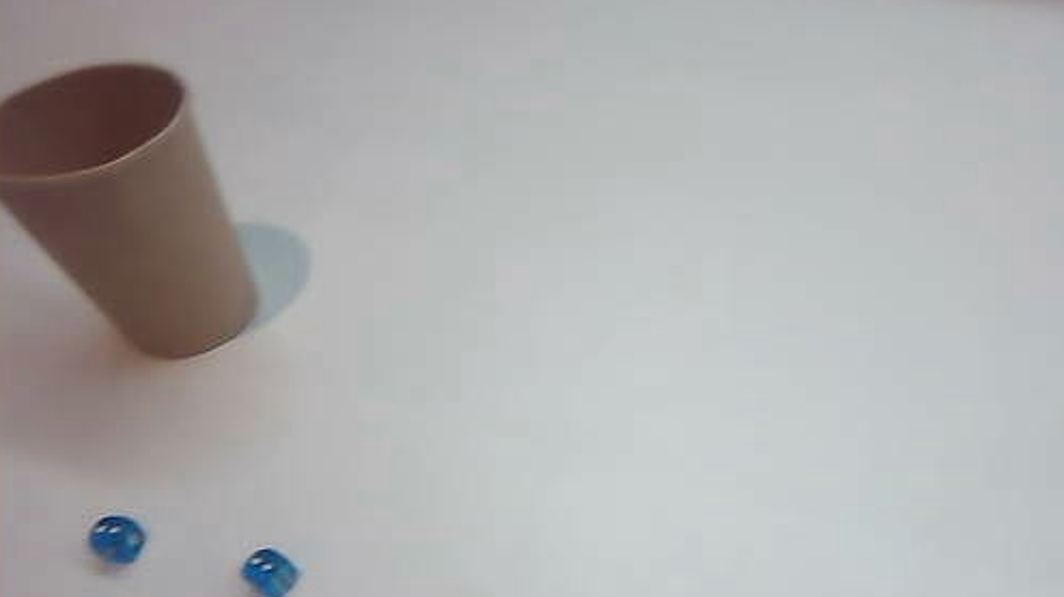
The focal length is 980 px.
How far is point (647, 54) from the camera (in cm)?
52.0
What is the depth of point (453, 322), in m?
0.390
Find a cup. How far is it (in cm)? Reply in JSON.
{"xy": [119, 210], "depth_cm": 32.7}
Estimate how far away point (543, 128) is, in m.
0.478
